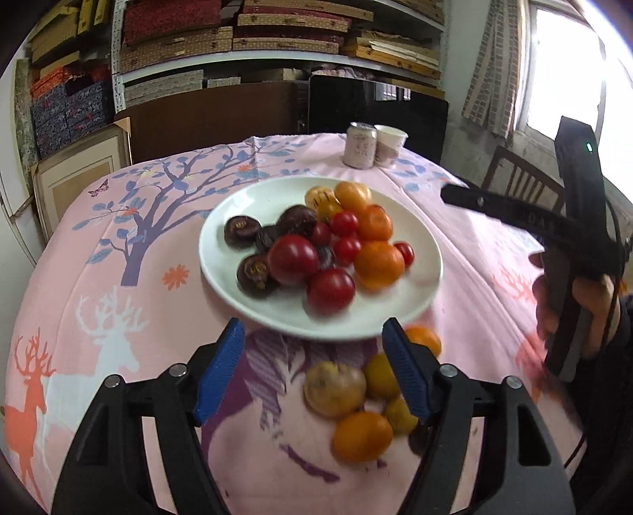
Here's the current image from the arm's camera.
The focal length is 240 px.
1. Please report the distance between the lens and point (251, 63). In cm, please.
roughly 90.6 centimeters
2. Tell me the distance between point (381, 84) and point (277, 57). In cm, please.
roughly 55.1 centimeters
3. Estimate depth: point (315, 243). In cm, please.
roughly 24.5 centimeters
